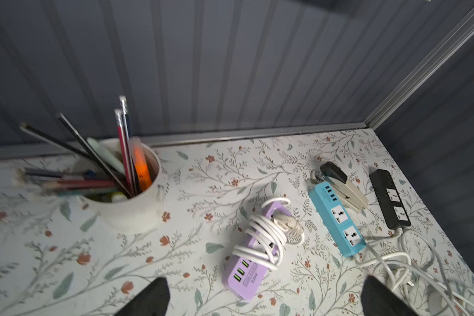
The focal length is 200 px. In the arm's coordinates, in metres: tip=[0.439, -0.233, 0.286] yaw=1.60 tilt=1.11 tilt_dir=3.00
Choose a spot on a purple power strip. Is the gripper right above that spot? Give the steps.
Purple power strip: at (244, 283)
Going straight down, the gripper lands at: (209, 310)
Offset right in the image: about 0.041 m
Offset up in the image: about 0.032 m
Image right, in the arm's axes = (cos(yaw), sin(yaw)) = (cos(1.60), sin(1.60)) = (-0.029, 1.000)
Image up, in the arm's axes = (-sin(yaw), cos(yaw)) = (-1.000, -0.029)
Move = offset right * image right + offset up * image up = 0.041 * (-0.029, 1.000) + 0.032 * (-1.000, -0.029) = (-0.033, 0.040) m
New position = tip + move = (0.439, -0.233) + (-0.033, 0.040) = (0.406, -0.193) m
Length of the move = sqrt((-0.033)^2 + 0.040^2) = 0.052 m
Lined up (within 0.02 m)? 0.052 >= 0.02, so no
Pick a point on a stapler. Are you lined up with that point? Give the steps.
Stapler: at (353, 199)
Going straight down, the gripper lands at: (209, 310)
Offset right in the image: about 0.309 m
Offset up in the image: about 0.217 m
Image right, in the arm's axes = (cos(yaw), sin(yaw)) = (cos(1.60), sin(1.60)) = (-0.029, 1.000)
Image up, in the arm's axes = (-sin(yaw), cos(yaw)) = (-1.000, -0.029)
Move = offset right * image right + offset up * image up = 0.309 * (-0.029, 1.000) + 0.217 * (-1.000, -0.029) = (-0.226, 0.303) m
New position = tip + move = (0.439, -0.233) + (-0.226, 0.303) = (0.213, 0.070) m
Length of the move = sqrt((-0.226)^2 + 0.303^2) = 0.378 m
Lined up (within 0.02 m)? 0.378 >= 0.02, so no
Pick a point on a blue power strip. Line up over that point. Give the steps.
Blue power strip: at (349, 240)
Going straight down, the gripper lands at: (209, 310)
Offset right in the image: about 0.273 m
Offset up in the image: about 0.120 m
Image right, in the arm's axes = (cos(yaw), sin(yaw)) = (cos(1.60), sin(1.60)) = (-0.029, 1.000)
Image up, in the arm's axes = (-sin(yaw), cos(yaw)) = (-1.000, -0.029)
Move = offset right * image right + offset up * image up = 0.273 * (-0.029, 1.000) + 0.120 * (-1.000, -0.029) = (-0.128, 0.270) m
New position = tip + move = (0.439, -0.233) + (-0.128, 0.270) = (0.311, 0.037) m
Length of the move = sqrt((-0.128)^2 + 0.270^2) = 0.299 m
Lined up to begin with (within 0.02 m)? 0.299 >= 0.02, so no
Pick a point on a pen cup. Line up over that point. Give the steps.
Pen cup: at (133, 216)
Going straight down, the gripper lands at: (209, 310)
Offset right in the image: about -0.125 m
Offset up in the image: about 0.099 m
Image right, in the arm's axes = (cos(yaw), sin(yaw)) = (cos(1.60), sin(1.60)) = (-0.029, 1.000)
Image up, in the arm's axes = (-sin(yaw), cos(yaw)) = (-1.000, -0.029)
Move = offset right * image right + offset up * image up = -0.125 * (-0.029, 1.000) + 0.099 * (-1.000, -0.029) = (-0.095, -0.128) m
New position = tip + move = (0.439, -0.233) + (-0.095, -0.128) = (0.344, -0.361) m
Length of the move = sqrt((-0.095)^2 + (-0.128)^2) = 0.159 m
Lined up to begin with (within 0.02 m)? 0.159 >= 0.02, so no
